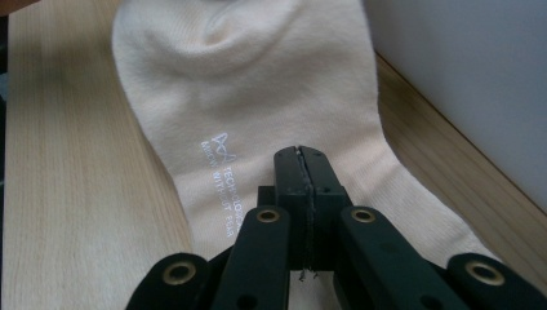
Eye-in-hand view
How much extra distance from the camera does point (408, 109) have compared with point (407, 204)? Answer in cm. 3.6 centimeters
Distance from camera to point (49, 282): does it exceed 20 centimeters? no
Looking at this photo, what's the depth of point (118, 145)? Answer in cm. 13.9 centimeters
Need depth of point (409, 34) from the camera. Answer in cm. 11.5 centimeters
how far away is point (118, 82) from the camera in this shot
Answer in cm. 16.4 centimeters
If I'm looking through this camera, how far away is point (74, 131)? Answer in cm. 14.8 centimeters
Distance between point (118, 145) and point (407, 204) please
Answer in cm. 13.2 centimeters
